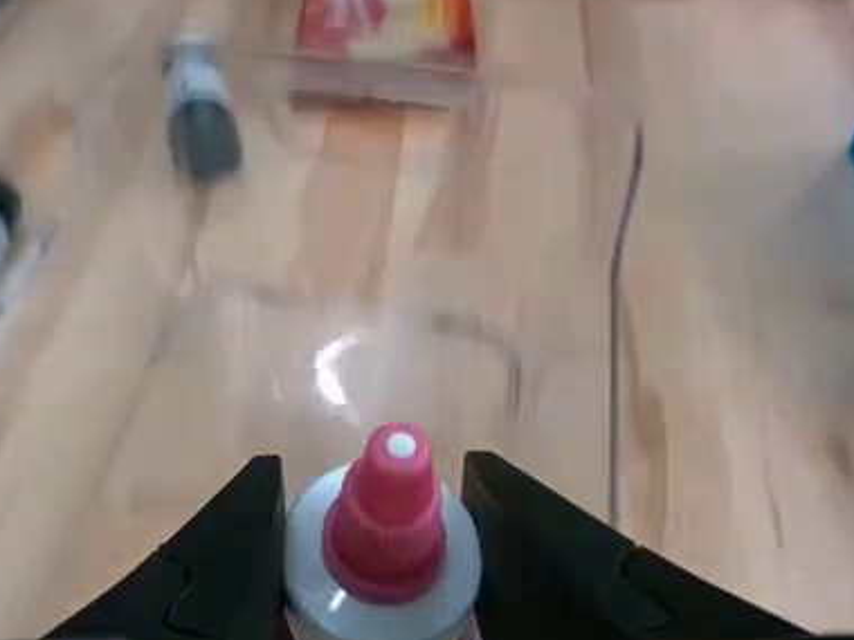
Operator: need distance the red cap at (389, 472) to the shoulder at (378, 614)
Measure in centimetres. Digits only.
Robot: 1.9
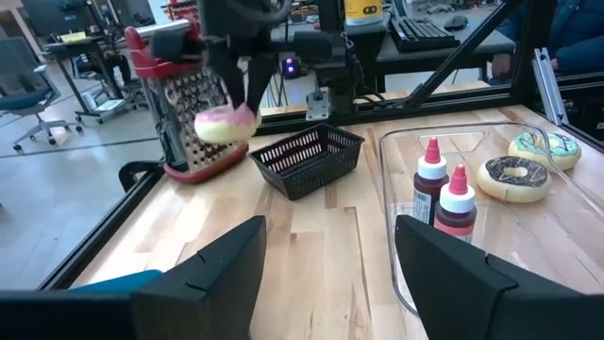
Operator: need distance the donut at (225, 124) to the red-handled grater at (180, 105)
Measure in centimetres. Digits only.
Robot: 21.2
